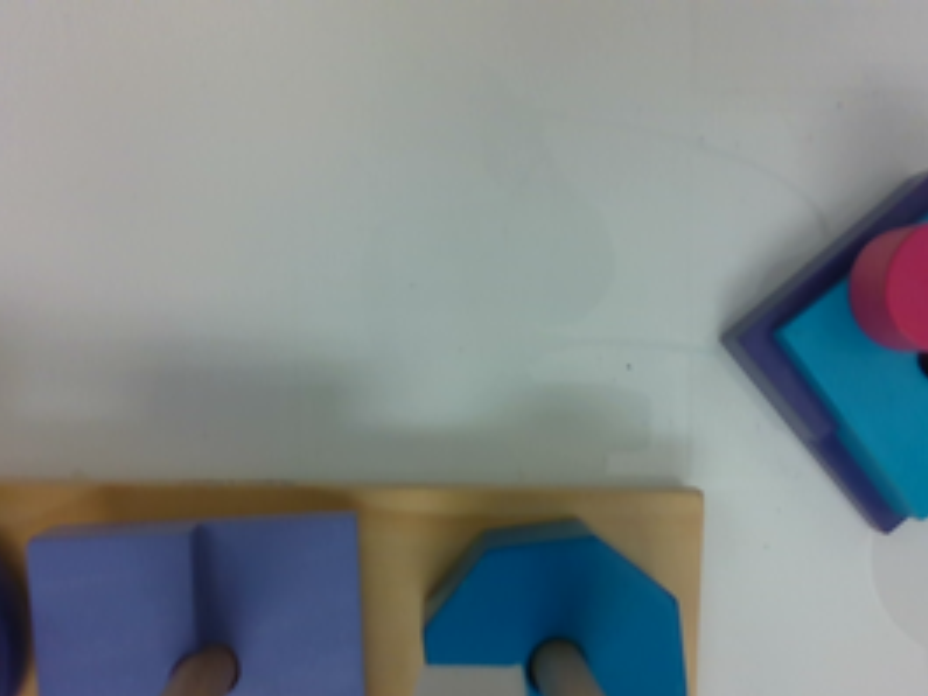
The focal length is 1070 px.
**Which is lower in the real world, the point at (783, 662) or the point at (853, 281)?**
The point at (783, 662)

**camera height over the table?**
Roughly 33.2cm

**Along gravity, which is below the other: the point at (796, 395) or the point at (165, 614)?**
The point at (796, 395)

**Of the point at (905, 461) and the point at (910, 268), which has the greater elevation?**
The point at (910, 268)

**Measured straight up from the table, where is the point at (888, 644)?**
Roughly 0.0cm

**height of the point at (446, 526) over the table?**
Roughly 1.6cm

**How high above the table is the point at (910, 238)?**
Roughly 5.3cm

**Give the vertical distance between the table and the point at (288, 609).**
Roughly 4.7cm

